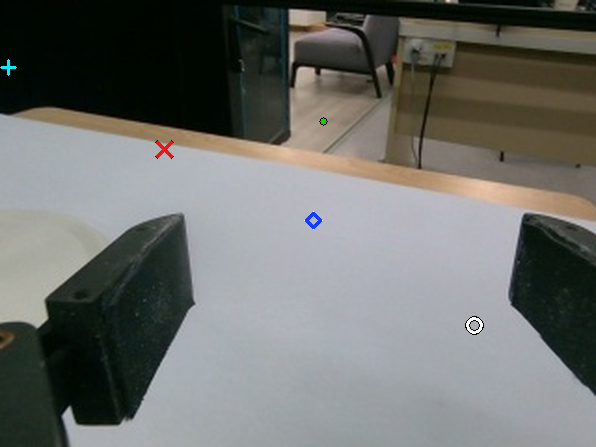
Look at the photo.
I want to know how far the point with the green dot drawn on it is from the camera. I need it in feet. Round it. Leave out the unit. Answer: 9
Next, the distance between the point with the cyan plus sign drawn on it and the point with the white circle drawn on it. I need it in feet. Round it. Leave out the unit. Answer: 5
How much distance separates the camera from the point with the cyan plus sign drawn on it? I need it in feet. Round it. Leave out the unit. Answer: 4
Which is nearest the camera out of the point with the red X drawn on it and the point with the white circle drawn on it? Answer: point with the white circle drawn on it
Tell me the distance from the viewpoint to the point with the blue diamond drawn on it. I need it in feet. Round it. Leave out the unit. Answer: 1
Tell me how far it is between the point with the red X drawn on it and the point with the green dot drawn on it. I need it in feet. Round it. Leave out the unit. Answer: 8
